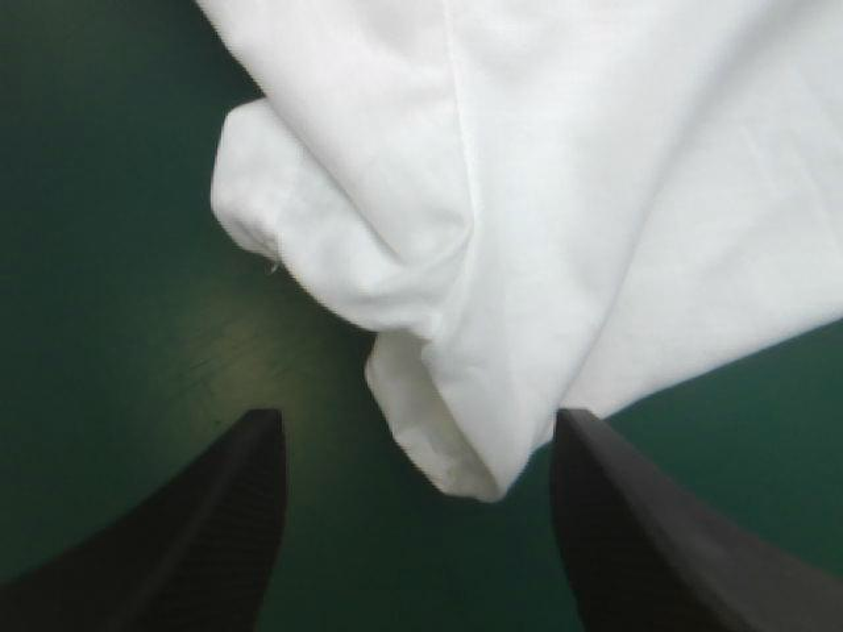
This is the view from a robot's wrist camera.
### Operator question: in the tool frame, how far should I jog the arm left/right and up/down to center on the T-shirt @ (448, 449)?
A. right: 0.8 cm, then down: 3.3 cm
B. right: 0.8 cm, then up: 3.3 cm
A

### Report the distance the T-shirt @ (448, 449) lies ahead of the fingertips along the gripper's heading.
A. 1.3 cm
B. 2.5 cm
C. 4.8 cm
C

